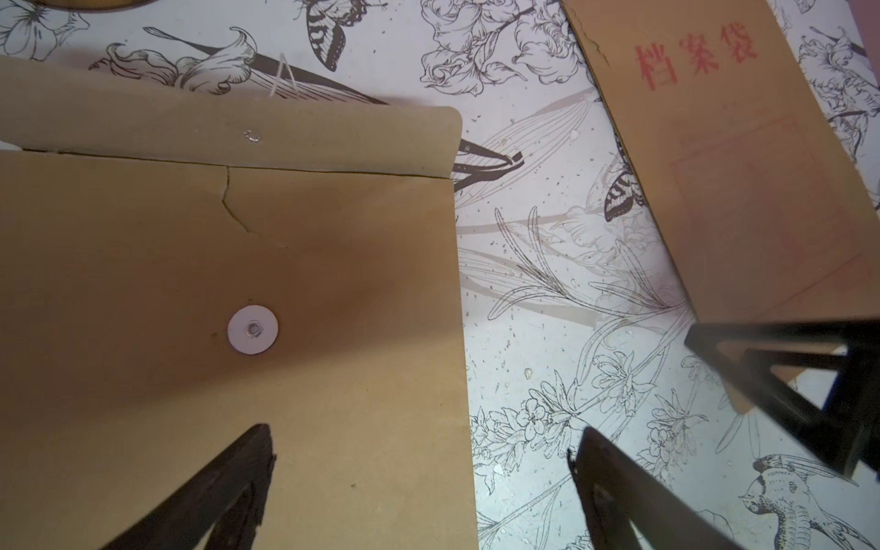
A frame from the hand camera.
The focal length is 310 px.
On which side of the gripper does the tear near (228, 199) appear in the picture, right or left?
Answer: left
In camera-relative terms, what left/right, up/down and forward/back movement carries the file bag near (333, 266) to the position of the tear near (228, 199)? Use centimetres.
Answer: 5.6 to the left, 3.5 up, 0.9 back
